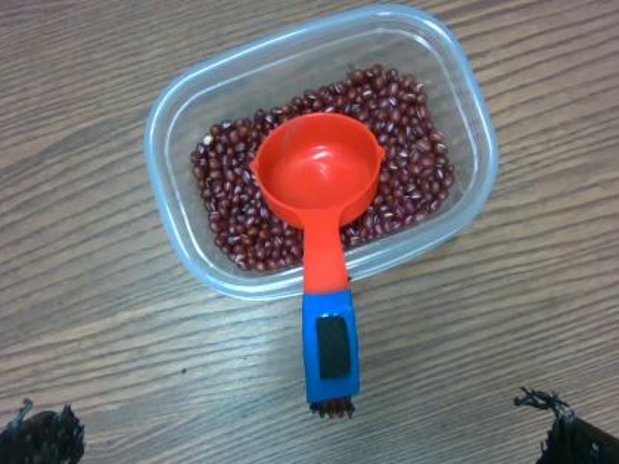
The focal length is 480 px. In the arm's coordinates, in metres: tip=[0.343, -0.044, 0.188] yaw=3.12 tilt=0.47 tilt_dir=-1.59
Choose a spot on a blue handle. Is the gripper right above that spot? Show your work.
Blue handle: at (330, 339)
Spot straight below the gripper: (317, 357)
Gap right in the image ≈ 0.006 m
Gap up in the image ≈ 0.006 m
Image right, in the arm's axes = (cos(yaw), sin(yaw)) = (cos(3.12), sin(3.12)) = (-1.000, 0.022)
Image up, in the arm's axes = (-sin(yaw), cos(yaw)) = (-0.022, -1.000)
Move = gap right × image right + gap up × image up = 0.006 × (-1.000, 0.022) + 0.006 × (-0.022, -1.000) = (-0.006, -0.006) m
New position = tip + move = (0.343, -0.044) + (-0.006, -0.006) = (0.337, -0.050) m
Length of the move = √((-0.006)² + (-0.006)²) = 0.008 m
Lined up (within 0.02 m)? 0.008 < 0.02, so yes
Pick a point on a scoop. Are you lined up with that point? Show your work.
Scoop: at (314, 164)
Spot straight below the gripper: (317, 357)
Gap right in the image ≈ -0.002 m
Gap up in the image ≈ 0.096 m
Image right, in the arm's axes = (cos(yaw), sin(yaw)) = (cos(3.12), sin(3.12)) = (-1.000, 0.022)
Image up, in the arm's axes = (-sin(yaw), cos(yaw)) = (-0.022, -1.000)
Move = gap right × image right + gap up × image up = -0.002 × (-1.000, 0.022) + 0.096 × (-0.022, -1.000) = (0.000, -0.096) m
New position = tip + move = (0.343, -0.044) + (0.000, -0.096) = (0.343, -0.140) m
Length of the move = √(0.000² + (-0.096)²) = 0.096 m
Lined up (within 0.02 m)? 0.096 ≥ 0.02, so no
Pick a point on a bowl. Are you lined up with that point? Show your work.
Bowl: at (394, 36)
Spot straight below the gripper: (317, 357)
Gap right in the image ≈ 0.037 m
Gap up in the image ≈ 0.152 m
Image right, in the arm's axes = (cos(yaw), sin(yaw)) = (cos(3.12), sin(3.12)) = (-1.000, 0.022)
Image up, in the arm's axes = (-sin(yaw), cos(yaw)) = (-0.022, -1.000)
Move = gap right × image right + gap up × image up = 0.037 × (-1.000, 0.022) + 0.152 × (-0.022, -1.000) = (-0.040, -0.151) m
New position = tip + move = (0.343, -0.044) + (-0.040, -0.151) = (0.303, -0.195) m
Length of the move = √((-0.040)² + (-0.151)²) = 0.156 m
Lined up (within 0.02 m)? 0.156 ≥ 0.02, so no
